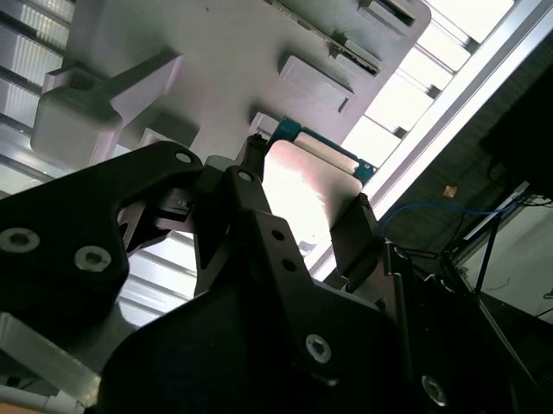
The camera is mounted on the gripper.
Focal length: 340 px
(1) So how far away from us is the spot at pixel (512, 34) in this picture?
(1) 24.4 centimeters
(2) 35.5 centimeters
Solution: 1
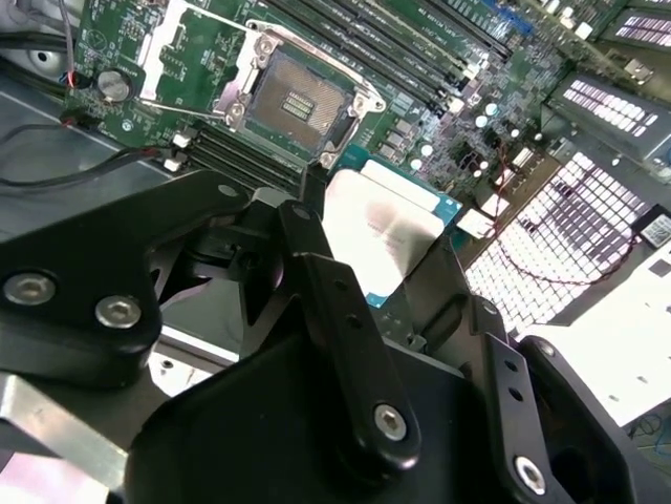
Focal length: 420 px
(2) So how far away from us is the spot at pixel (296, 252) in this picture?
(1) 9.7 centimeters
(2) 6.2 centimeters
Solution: 1
